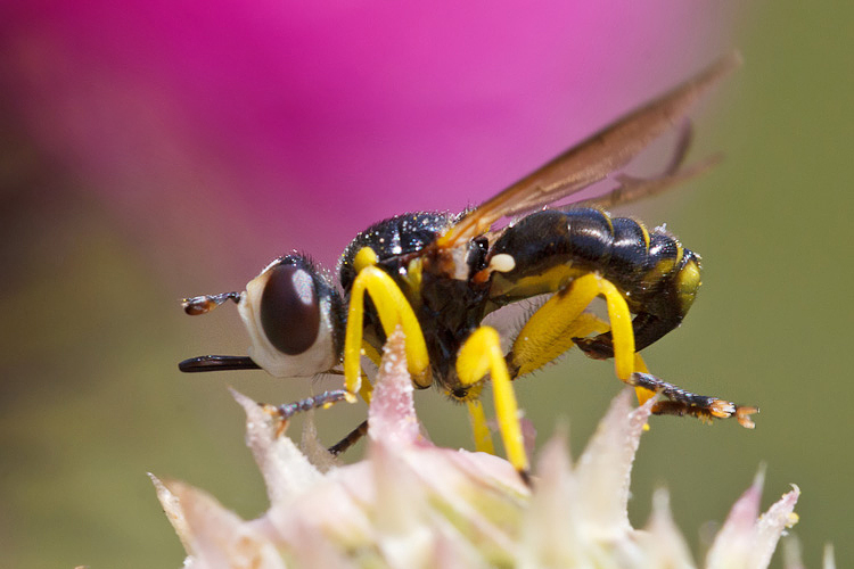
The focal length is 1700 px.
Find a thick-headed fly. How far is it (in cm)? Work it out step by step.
Location: (490, 278)
Opposite edges: (185, 369), (672, 237)
Size in the image = √((672 − 185)² + (369 − 237)²) = 505 px
True size ≈ 1.0 cm
Distance from the camera = focal length × true size / size in the image = 1700 × 1.0 / 505 = 3.4 cm
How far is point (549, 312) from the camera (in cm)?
3.3
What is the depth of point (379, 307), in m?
0.033
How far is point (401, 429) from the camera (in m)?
0.029
